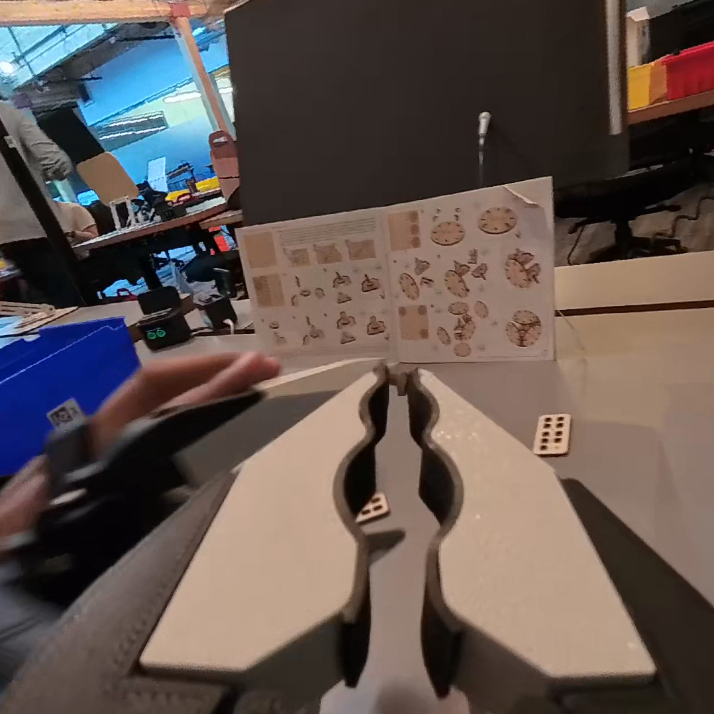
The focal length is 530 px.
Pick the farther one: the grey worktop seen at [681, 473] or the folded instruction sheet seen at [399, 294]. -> Seen from the camera, of the grey worktop seen at [681, 473] and the folded instruction sheet seen at [399, 294] the further one is the folded instruction sheet.
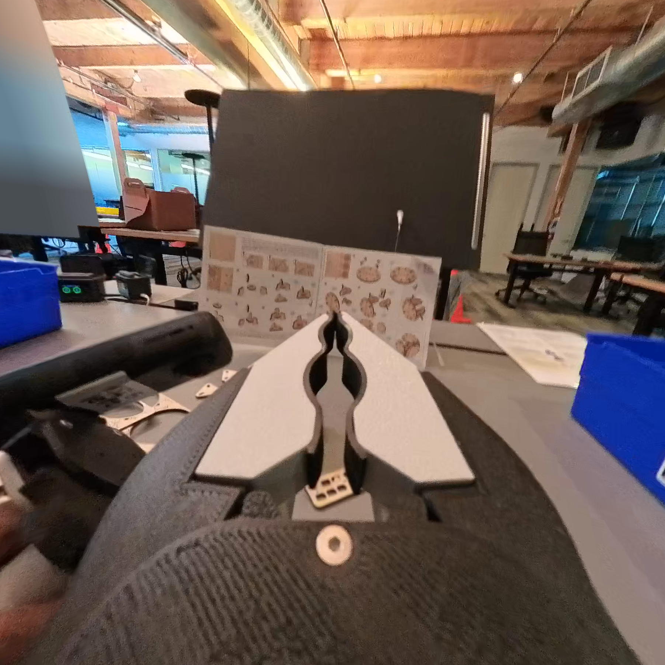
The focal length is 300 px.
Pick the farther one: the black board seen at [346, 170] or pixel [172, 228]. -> Seen from the camera, of the black board seen at [346, 170] and pixel [172, 228] the further one is pixel [172, 228].
